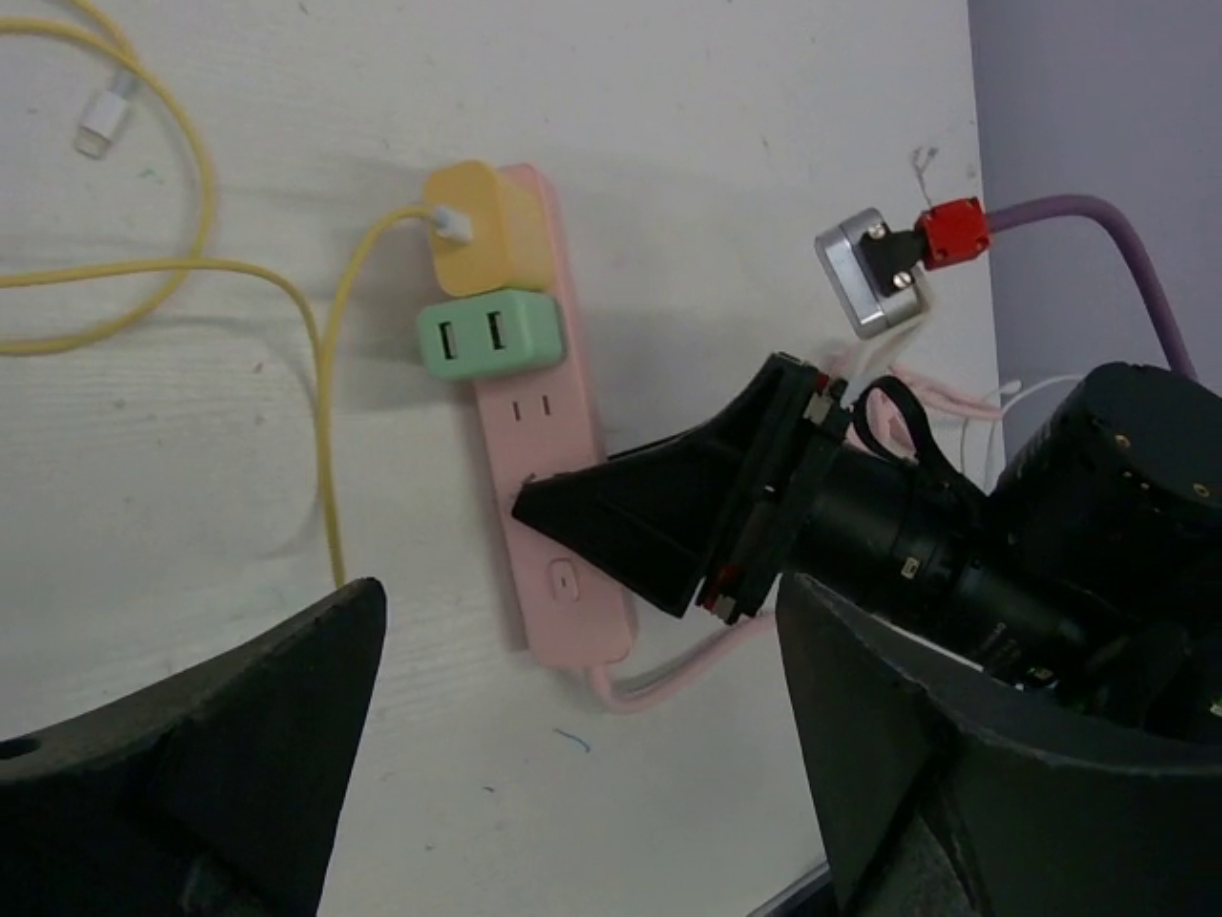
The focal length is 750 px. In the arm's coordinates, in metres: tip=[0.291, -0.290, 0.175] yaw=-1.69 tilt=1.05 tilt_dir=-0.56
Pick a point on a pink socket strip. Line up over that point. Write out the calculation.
Pink socket strip: at (537, 415)
Going straight down, the gripper lands at: (334, 550)
Offset right in the image: about 0.067 m
Offset up in the image: about 0.052 m
Image right, in the arm's axes = (cos(yaw), sin(yaw)) = (cos(-1.69), sin(-1.69)) = (-0.119, -0.993)
Image up, in the arm's axes = (-sin(yaw), cos(yaw)) = (0.993, -0.119)
Move = offset right * image right + offset up * image up = 0.067 * (-0.119, -0.993) + 0.052 * (0.993, -0.119) = (0.044, -0.073) m
Target = tip + move = (0.291, -0.290) + (0.044, -0.073) = (0.335, -0.363) m
Length of the move = sqrt(0.044^2 + (-0.073)^2) = 0.085 m
Lined up before the move (within 0.02 m)? 0.085 >= 0.02, so no
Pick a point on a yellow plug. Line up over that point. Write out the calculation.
Yellow plug: at (506, 256)
Going straight down, the gripper lands at: (334, 550)
Offset right in the image: about 0.033 m
Offset up in the image: about 0.099 m
Image right, in the arm's axes = (cos(yaw), sin(yaw)) = (cos(-1.69), sin(-1.69)) = (-0.119, -0.993)
Image up, in the arm's axes = (-sin(yaw), cos(yaw)) = (0.993, -0.119)
Move = offset right * image right + offset up * image up = 0.033 * (-0.119, -0.993) + 0.099 * (0.993, -0.119) = (0.094, -0.045) m
Target = tip + move = (0.291, -0.290) + (0.094, -0.045) = (0.385, -0.335) m
Length of the move = sqrt(0.094^2 + (-0.045)^2) = 0.104 m
Lined up before the move (within 0.02 m)? 0.104 >= 0.02, so no
